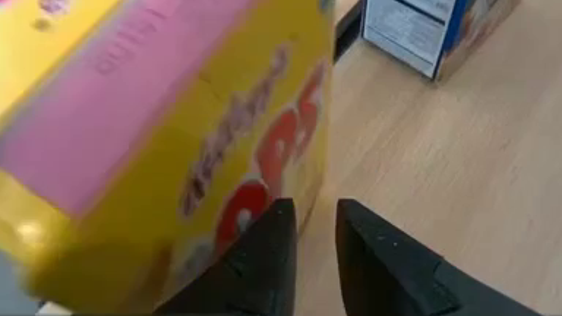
After a vertical flip (top swapped with bottom), which half of the image would the part of the yellow cereal box @ (91, 103) be in, left or right? Return JSON. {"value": "left"}
Which image direction, right or left, takes a centred tool toward the yellow cereal box @ (91, 103)? Return JSON. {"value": "left"}
